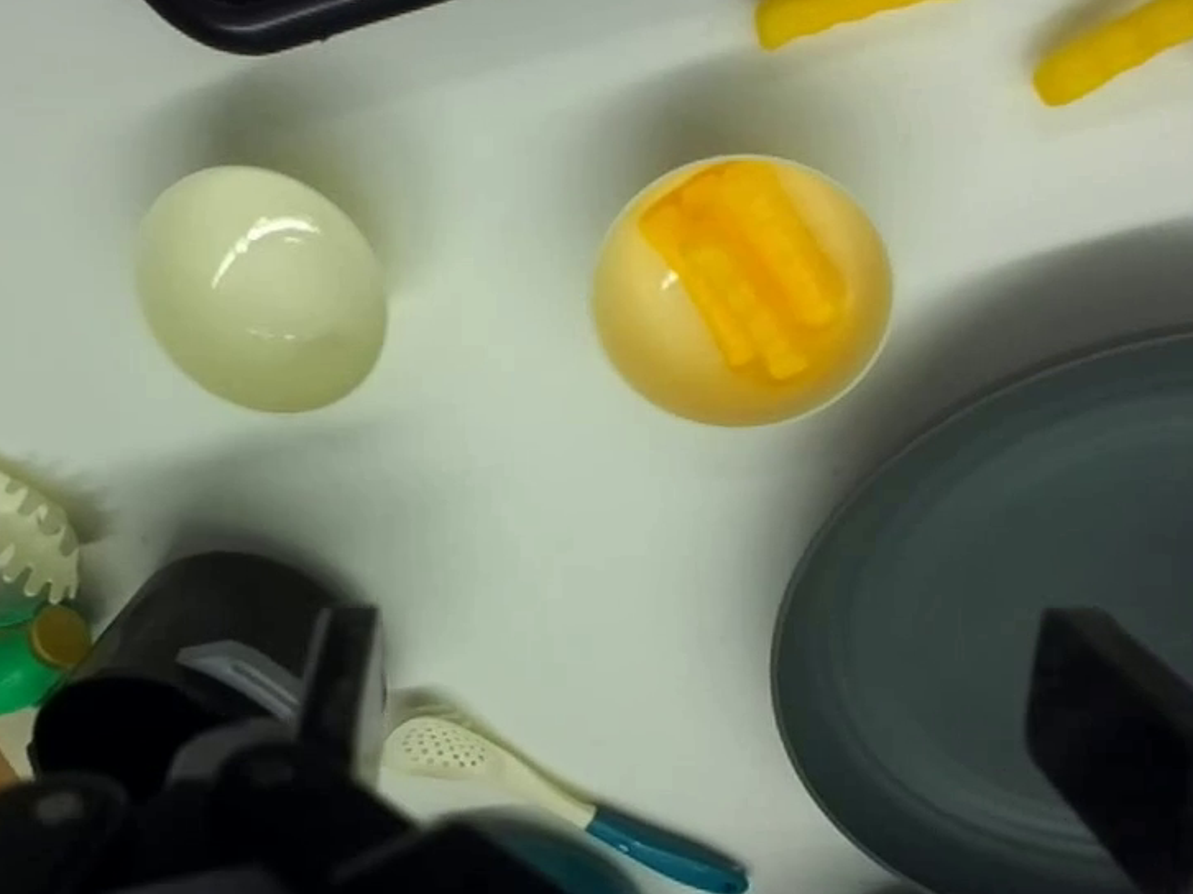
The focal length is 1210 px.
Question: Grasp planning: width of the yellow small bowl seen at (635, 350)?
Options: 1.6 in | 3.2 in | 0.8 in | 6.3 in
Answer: 3.2 in

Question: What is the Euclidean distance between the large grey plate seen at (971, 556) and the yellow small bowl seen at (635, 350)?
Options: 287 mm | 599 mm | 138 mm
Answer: 138 mm

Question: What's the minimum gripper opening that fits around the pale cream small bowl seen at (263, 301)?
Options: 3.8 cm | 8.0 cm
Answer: 8.0 cm

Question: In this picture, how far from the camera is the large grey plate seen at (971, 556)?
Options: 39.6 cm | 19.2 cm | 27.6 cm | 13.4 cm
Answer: 39.6 cm

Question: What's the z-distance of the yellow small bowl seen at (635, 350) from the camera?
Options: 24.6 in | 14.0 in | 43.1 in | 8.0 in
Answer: 14.0 in

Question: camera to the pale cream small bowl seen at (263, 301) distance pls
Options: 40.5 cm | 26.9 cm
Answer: 40.5 cm

